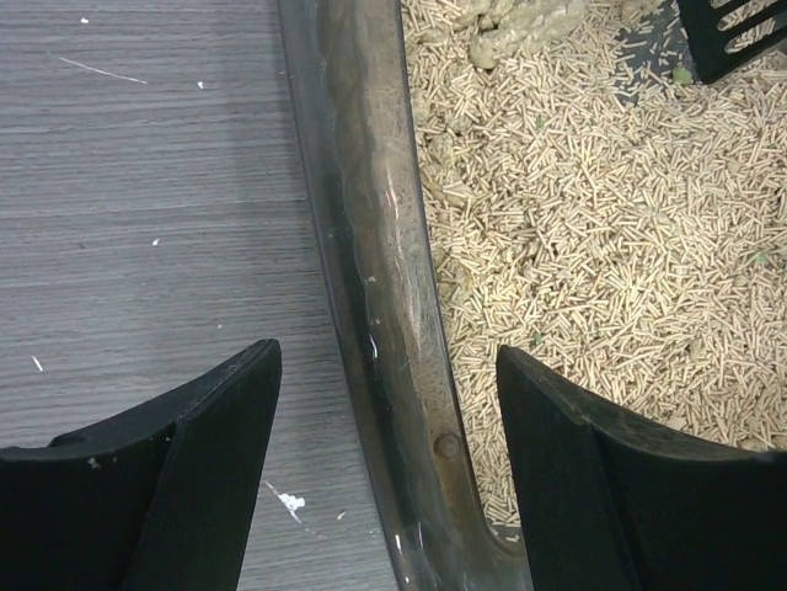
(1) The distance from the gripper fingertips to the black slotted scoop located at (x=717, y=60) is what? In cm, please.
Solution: Around 21 centimetres to the black slotted scoop located at (x=717, y=60).
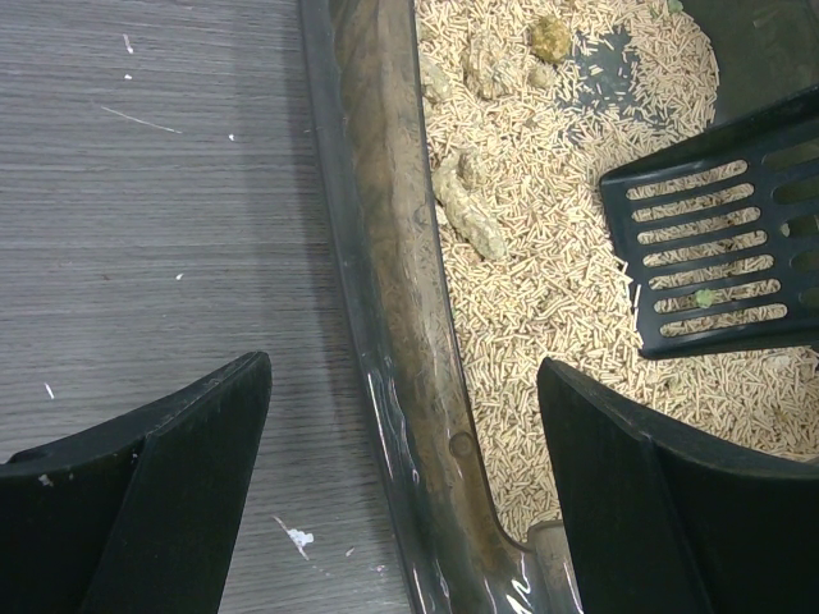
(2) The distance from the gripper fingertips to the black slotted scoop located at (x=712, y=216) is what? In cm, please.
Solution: Around 20 centimetres to the black slotted scoop located at (x=712, y=216).
